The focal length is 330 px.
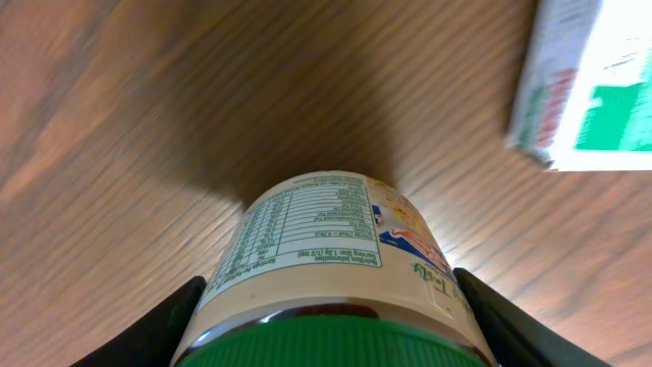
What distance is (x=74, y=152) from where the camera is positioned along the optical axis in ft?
0.382

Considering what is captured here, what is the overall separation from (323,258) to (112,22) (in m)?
0.101

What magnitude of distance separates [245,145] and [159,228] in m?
0.048

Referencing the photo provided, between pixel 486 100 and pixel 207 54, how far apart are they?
0.318 ft

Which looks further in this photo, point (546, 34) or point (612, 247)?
point (612, 247)

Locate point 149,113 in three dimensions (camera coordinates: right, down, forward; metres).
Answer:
(-0.060, -0.024, 0.113)

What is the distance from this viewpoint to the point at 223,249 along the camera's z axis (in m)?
0.130

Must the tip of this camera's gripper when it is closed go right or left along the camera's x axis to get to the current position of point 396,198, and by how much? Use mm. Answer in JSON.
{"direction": "right", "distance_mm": 23}

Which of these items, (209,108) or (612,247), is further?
(612,247)

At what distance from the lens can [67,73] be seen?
0.356ft

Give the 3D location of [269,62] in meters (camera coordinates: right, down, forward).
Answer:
(-0.018, -0.040, 0.110)

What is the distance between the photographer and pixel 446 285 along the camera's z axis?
72mm

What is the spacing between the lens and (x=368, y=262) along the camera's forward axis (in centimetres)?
6.9

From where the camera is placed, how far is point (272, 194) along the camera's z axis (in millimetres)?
104

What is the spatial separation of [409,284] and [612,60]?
8.7 centimetres

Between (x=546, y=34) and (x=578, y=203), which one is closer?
(x=546, y=34)

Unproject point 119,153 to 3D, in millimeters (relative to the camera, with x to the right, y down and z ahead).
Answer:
(-73, -10, 117)

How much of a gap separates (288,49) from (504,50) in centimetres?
7.3

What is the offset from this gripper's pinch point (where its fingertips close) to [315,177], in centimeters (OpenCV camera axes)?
(-0.2, -3.6, 0.7)

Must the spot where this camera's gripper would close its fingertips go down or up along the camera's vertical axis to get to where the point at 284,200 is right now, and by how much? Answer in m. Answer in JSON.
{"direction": "up", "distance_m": 0.030}

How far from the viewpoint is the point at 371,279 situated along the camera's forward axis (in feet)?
0.211

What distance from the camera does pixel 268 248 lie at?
7.7 cm

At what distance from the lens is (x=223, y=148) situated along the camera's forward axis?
0.118 metres

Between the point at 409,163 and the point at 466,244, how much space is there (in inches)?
1.67

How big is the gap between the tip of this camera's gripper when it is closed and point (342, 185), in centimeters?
3.5
